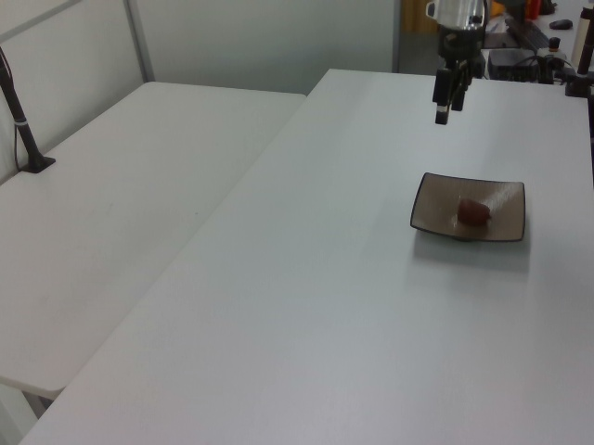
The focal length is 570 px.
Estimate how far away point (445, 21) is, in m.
0.964
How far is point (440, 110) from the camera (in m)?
1.021
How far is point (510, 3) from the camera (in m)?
0.846
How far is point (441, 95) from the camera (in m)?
1.019
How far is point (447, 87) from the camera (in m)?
0.980
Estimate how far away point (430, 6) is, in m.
1.030
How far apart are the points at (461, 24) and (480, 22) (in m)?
0.030
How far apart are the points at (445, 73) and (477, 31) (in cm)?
9.9
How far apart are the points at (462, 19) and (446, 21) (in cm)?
2.7
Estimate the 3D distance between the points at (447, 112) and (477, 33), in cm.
14.1
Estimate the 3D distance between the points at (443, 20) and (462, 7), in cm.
4.1
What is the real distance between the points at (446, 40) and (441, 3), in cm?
6.2
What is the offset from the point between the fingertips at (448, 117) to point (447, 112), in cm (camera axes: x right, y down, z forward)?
-1.6, 0.2, -5.4
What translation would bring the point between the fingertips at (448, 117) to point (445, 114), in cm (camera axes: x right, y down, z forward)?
-2.1, 0.5, -5.5
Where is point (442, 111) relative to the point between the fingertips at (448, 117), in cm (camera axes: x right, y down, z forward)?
-2.6, 0.0, -5.4
